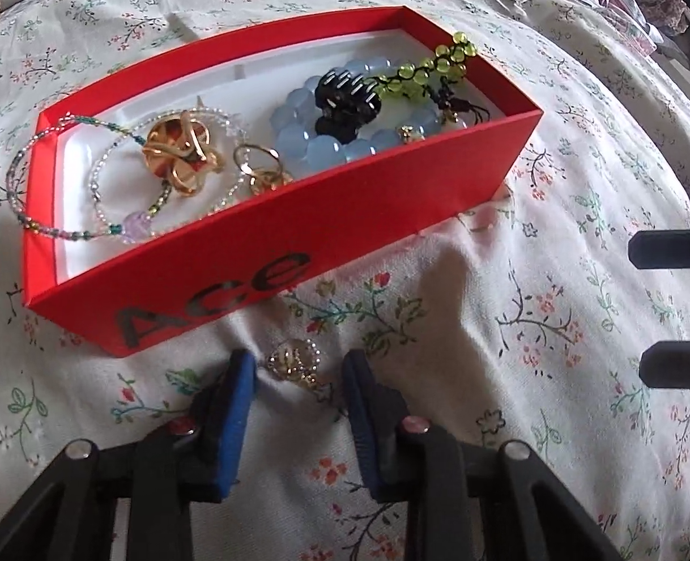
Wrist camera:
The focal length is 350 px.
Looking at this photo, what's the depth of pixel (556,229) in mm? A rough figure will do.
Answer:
160
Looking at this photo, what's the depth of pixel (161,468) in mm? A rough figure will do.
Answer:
58
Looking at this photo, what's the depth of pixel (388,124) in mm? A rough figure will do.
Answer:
117
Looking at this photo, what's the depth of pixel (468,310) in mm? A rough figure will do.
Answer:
117
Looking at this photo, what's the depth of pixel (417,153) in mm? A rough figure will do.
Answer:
90
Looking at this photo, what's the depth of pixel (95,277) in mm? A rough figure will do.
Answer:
66
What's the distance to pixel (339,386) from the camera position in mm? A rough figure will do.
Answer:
117
